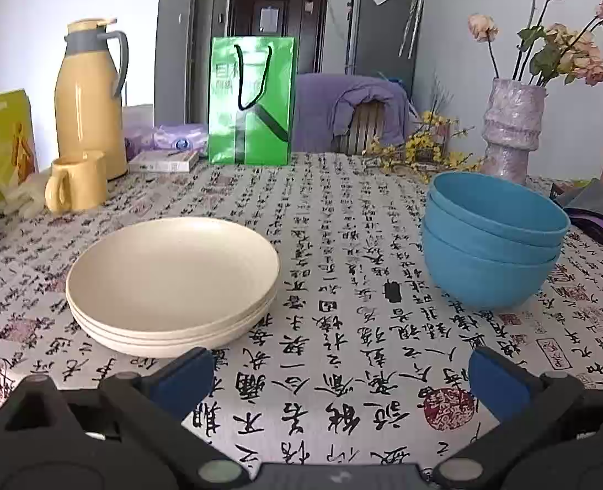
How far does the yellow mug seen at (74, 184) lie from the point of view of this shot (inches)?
22.1
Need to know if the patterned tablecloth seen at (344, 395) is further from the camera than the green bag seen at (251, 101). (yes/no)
No
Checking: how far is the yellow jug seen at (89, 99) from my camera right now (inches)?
25.3
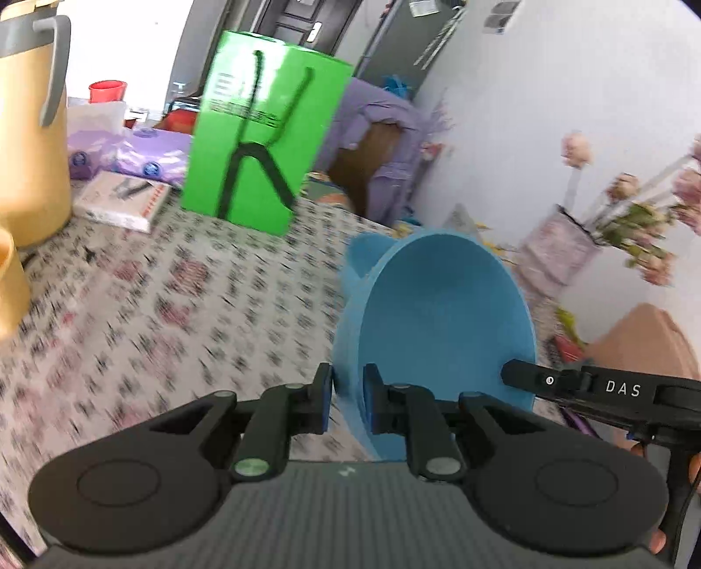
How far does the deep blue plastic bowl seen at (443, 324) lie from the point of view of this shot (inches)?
8.4
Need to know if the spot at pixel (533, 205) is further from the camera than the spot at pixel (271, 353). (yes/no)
Yes
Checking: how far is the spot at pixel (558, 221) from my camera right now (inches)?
19.9
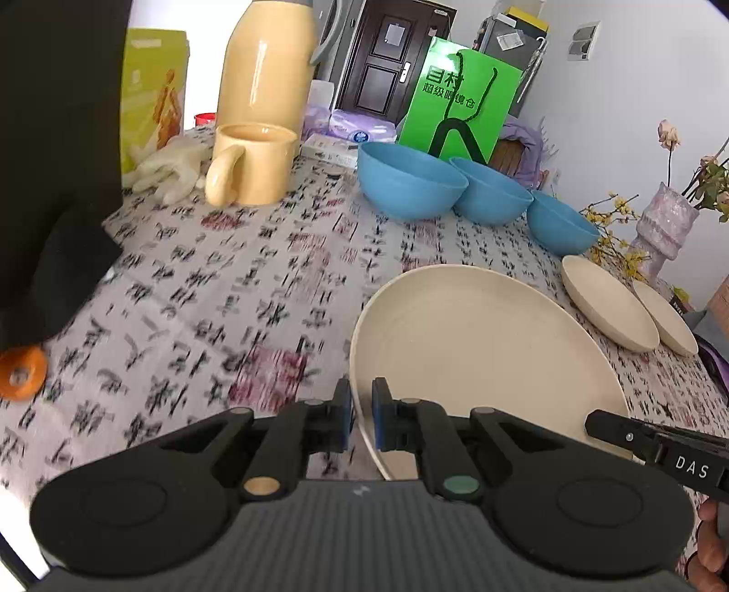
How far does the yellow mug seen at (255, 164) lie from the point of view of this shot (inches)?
12.6
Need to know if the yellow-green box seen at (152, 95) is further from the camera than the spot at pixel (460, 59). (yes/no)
No
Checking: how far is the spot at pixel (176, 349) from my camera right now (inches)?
7.6
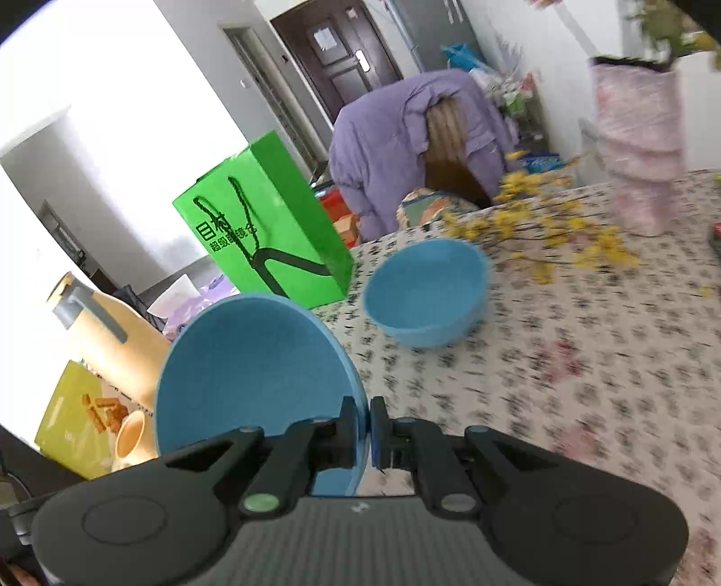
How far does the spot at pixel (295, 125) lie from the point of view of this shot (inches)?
131.3
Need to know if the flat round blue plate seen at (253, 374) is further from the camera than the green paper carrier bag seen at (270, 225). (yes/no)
No
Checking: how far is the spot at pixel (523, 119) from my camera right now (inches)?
56.4
